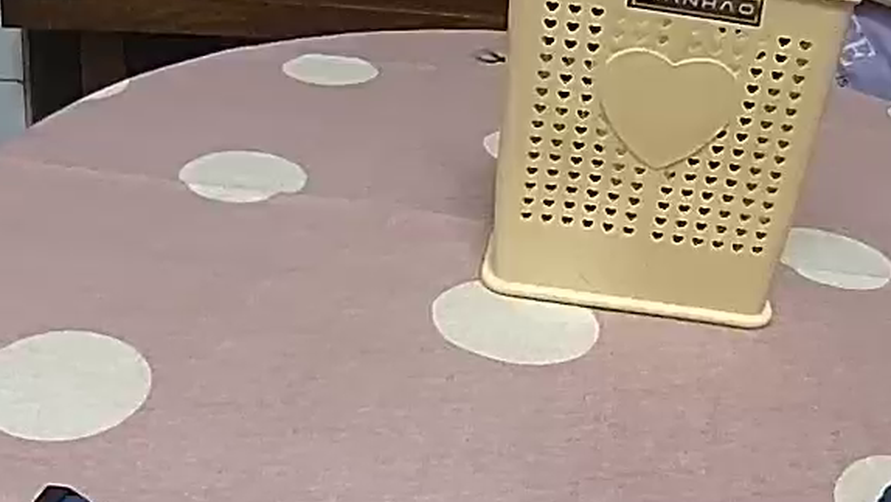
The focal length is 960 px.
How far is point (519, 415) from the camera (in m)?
0.350
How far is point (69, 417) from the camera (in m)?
0.315
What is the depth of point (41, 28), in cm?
87.6
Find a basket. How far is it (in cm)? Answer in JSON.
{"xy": [669, 76], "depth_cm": 37.8}
